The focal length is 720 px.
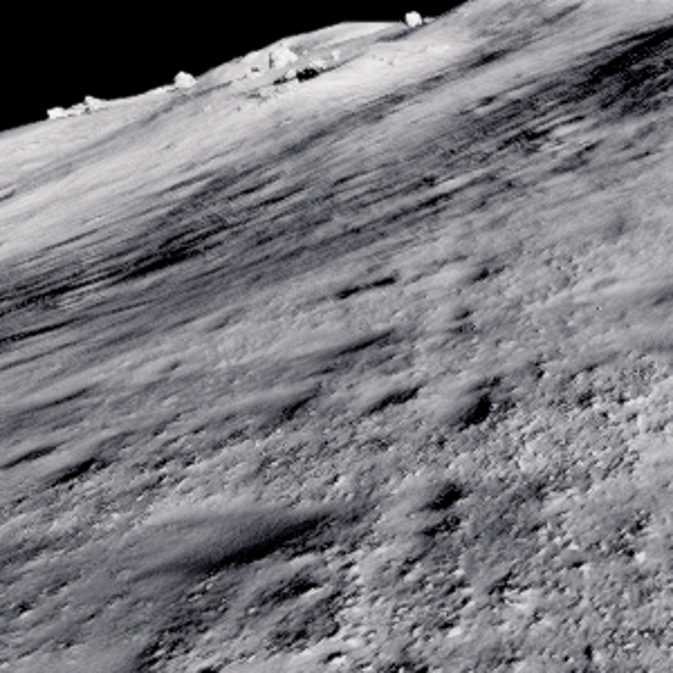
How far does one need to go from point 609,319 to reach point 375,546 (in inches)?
166

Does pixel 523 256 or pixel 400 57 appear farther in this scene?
pixel 400 57

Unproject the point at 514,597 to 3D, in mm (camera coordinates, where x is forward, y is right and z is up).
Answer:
(4163, 1066, -1537)

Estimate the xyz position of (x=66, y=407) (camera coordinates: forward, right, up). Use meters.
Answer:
(9.95, -3.44, -0.90)

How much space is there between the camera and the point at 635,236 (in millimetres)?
9839

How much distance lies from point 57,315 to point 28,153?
124 feet

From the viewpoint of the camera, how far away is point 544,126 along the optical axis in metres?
18.6

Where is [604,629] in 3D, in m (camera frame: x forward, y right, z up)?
(3.73, 1.45, -1.57)

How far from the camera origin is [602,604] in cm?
391

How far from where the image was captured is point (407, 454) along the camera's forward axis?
6.25 metres

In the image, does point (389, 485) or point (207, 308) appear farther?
point (207, 308)

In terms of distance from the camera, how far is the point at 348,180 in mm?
21712

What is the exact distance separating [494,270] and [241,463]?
5128 millimetres

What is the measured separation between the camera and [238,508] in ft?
20.2

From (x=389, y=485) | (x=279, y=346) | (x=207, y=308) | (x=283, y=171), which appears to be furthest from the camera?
(x=283, y=171)

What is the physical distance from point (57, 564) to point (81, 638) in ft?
4.36

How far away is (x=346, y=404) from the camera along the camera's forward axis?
7.54 metres

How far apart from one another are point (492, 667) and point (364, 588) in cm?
110

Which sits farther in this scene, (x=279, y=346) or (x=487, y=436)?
(x=279, y=346)

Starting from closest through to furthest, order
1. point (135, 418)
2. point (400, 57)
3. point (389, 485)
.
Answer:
point (389, 485), point (135, 418), point (400, 57)

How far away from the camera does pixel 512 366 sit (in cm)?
732

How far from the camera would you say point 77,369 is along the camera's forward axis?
37.8ft

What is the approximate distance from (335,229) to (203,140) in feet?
84.9
